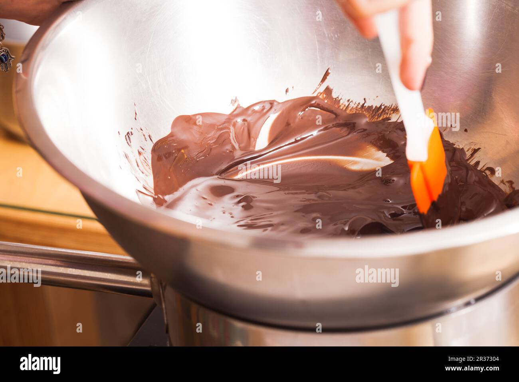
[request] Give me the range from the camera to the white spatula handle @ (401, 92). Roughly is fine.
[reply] Approximately 51 cm
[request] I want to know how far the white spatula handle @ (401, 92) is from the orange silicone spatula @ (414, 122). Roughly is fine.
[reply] Approximately 2 cm
